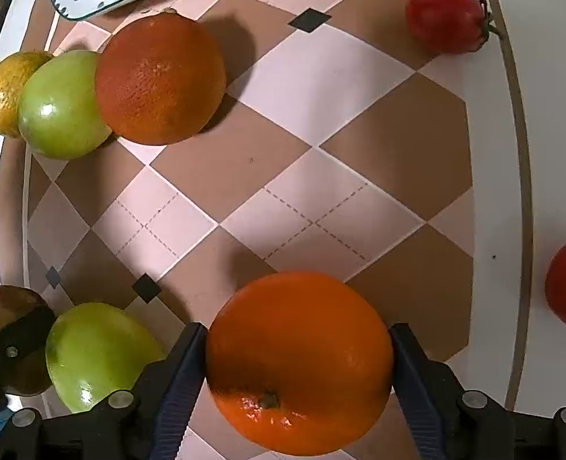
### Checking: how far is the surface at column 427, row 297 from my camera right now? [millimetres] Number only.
124

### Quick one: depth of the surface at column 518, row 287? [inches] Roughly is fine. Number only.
4

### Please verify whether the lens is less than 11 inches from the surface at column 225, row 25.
Yes.

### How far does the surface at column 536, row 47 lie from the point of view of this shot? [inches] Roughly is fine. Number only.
4

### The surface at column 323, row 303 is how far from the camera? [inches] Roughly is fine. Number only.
4

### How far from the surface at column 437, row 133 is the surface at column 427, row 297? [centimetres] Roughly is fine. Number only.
6

